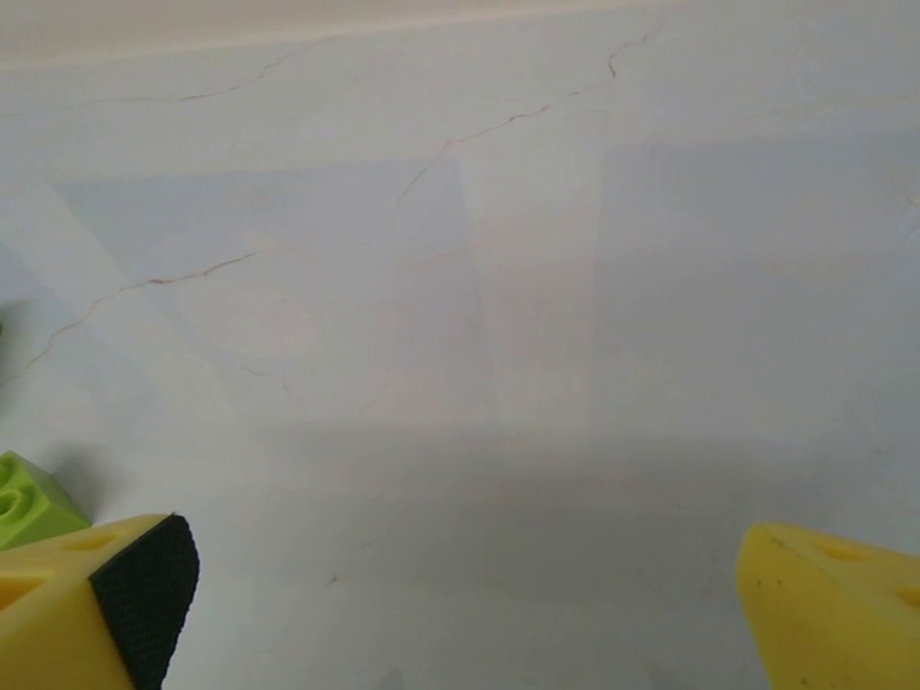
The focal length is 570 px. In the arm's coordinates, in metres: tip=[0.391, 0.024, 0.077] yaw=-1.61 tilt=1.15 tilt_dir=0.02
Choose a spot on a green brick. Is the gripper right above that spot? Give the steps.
Green brick: pixel (29, 496)
Where the gripper would land: (496, 634)
Gap right in the image: about -0.136 m
Gap up in the image: about 0.035 m
Image right, in the arm's axes = (cos(yaw), sin(yaw)) = (cos(-1.61), sin(-1.61)) = (-0.039, -0.999)
Image up, in the arm's axes = (-sin(yaw), cos(yaw)) = (0.999, -0.039)
Move = gap right * image right + gap up * image up = -0.136 * (-0.039, -0.999) + 0.035 * (0.999, -0.039) = (0.040, 0.134) m
Target = tip + move = (0.391, 0.024) + (0.040, 0.134) = (0.431, 0.158) m
Distance to move = sqrt(0.040^2 + 0.134^2) = 0.140 m
Lined up (within 0.02 m)? 0.140 >= 0.02, so no
